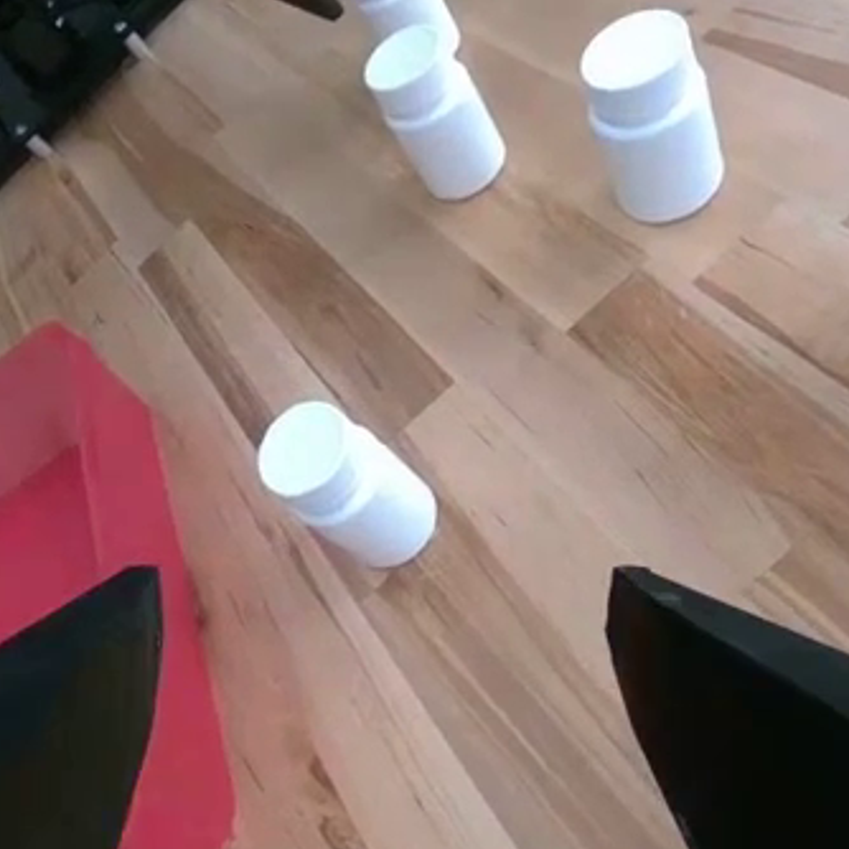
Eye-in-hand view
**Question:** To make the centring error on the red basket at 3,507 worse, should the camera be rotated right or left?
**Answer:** right

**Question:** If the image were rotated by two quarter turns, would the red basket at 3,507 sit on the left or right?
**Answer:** right

